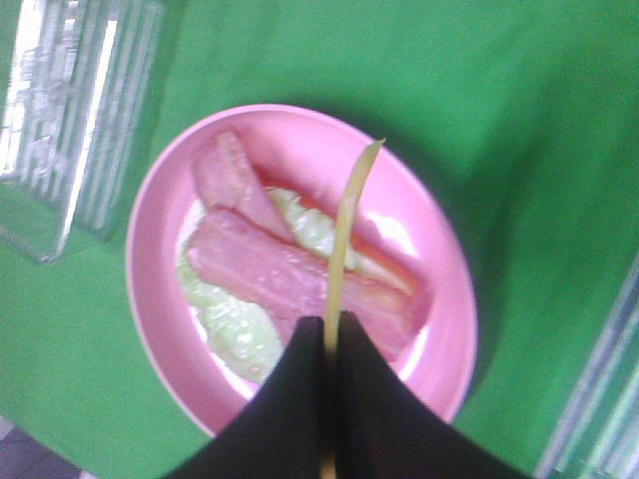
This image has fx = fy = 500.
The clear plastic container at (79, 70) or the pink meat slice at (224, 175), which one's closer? the pink meat slice
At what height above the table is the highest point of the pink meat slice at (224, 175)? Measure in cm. 3.3 centimeters
